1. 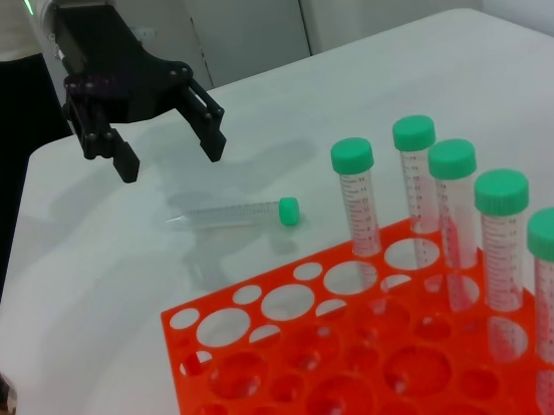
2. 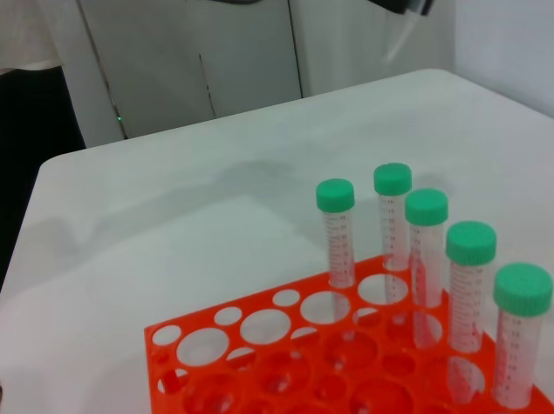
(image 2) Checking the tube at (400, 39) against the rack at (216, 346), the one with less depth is the rack.
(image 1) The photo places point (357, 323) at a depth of 13.0 inches.
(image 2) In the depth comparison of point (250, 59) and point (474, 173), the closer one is point (474, 173).
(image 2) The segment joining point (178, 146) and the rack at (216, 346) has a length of 15.8 inches.
